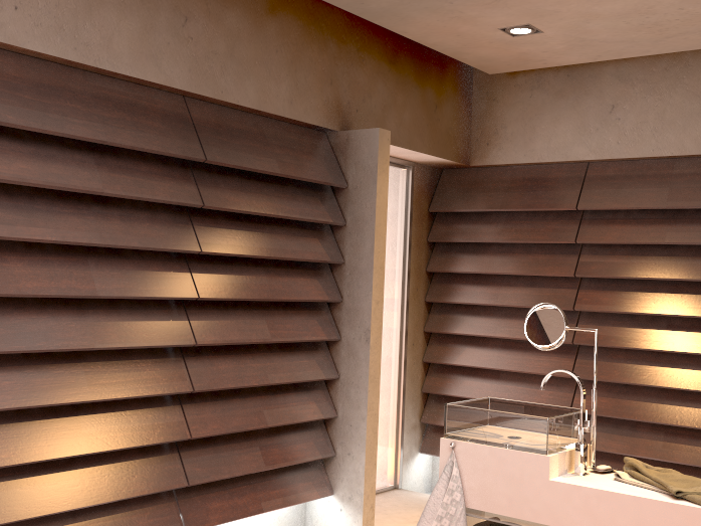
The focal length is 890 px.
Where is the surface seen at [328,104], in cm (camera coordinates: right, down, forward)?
(-11, -79, 443)

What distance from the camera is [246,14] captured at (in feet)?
12.9

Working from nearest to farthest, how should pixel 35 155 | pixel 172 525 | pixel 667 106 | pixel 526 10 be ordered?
pixel 35 155 < pixel 172 525 < pixel 526 10 < pixel 667 106

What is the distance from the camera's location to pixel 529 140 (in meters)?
5.36

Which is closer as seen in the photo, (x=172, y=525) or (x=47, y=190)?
(x=47, y=190)

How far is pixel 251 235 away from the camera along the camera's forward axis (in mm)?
3960

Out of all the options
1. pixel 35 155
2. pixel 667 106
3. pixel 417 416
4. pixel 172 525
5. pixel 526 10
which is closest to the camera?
pixel 35 155

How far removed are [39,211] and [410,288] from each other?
9.38 ft

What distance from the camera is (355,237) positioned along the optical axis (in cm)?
441

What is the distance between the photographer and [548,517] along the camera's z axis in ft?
9.98

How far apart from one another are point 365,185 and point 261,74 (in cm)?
76

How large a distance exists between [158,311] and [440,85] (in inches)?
98.1

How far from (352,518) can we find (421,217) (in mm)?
2020

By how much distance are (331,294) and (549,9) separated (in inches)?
65.8

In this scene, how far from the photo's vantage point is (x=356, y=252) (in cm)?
441

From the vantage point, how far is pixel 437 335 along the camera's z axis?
5693mm

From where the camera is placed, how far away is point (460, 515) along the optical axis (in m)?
3.19

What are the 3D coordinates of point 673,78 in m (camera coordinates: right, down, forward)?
(1.75, -1.00, 4.86)

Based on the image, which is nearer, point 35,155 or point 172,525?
point 35,155

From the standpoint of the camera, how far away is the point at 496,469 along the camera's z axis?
3.16 meters

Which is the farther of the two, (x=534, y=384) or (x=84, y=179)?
(x=534, y=384)

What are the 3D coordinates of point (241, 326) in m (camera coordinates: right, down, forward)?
(-0.48, 0.28, 3.90)

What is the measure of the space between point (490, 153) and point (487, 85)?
0.43 m
